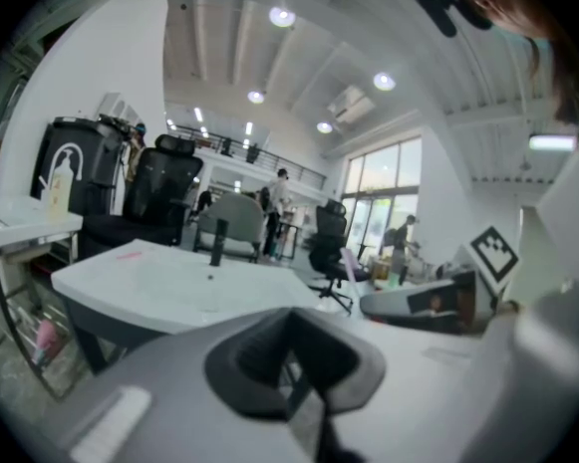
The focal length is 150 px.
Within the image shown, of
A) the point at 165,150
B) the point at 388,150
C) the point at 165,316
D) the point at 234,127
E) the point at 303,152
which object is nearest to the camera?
the point at 165,316

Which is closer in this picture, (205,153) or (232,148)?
(205,153)

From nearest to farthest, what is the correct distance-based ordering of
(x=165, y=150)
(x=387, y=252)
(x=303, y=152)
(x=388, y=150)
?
1. (x=165, y=150)
2. (x=387, y=252)
3. (x=388, y=150)
4. (x=303, y=152)

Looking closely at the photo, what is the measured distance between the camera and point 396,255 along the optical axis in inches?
101.07

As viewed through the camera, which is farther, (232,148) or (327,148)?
(327,148)

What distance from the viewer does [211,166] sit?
491.7cm

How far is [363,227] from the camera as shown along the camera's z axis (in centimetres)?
473.0

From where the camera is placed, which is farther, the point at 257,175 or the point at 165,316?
the point at 257,175

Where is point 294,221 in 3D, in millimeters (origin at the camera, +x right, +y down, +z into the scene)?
(99, -199, 2976)

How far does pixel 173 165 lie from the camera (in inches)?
35.40

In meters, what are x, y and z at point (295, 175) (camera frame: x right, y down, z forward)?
(0.252, -2.341, 6.066)

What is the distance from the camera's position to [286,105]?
517.7 centimetres

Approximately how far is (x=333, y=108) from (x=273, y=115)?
2385 mm

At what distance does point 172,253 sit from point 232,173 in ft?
18.64

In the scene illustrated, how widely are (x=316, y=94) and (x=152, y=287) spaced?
21.155 ft

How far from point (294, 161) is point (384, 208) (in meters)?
3.92

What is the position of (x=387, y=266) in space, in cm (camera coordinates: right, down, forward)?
(206.9, 73.7, 282.3)

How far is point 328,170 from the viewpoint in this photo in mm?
6573

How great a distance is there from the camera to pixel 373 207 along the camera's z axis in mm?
4538

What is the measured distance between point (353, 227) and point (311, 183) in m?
2.65

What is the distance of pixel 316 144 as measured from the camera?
6.09m

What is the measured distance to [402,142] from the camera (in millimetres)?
3721

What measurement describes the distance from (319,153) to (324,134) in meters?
0.94
